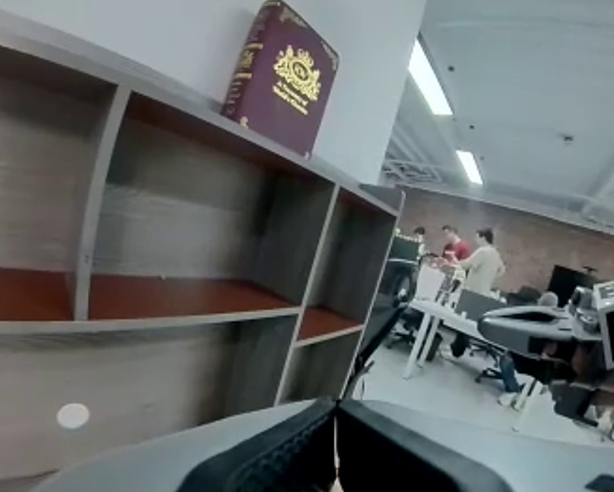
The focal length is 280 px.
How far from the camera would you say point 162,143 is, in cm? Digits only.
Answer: 35.5
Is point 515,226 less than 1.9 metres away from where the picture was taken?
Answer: no
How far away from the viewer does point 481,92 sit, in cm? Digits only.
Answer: 237.2
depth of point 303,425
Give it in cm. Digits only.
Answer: 8.8
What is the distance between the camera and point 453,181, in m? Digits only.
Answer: 4.506
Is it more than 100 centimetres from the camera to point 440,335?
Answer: yes
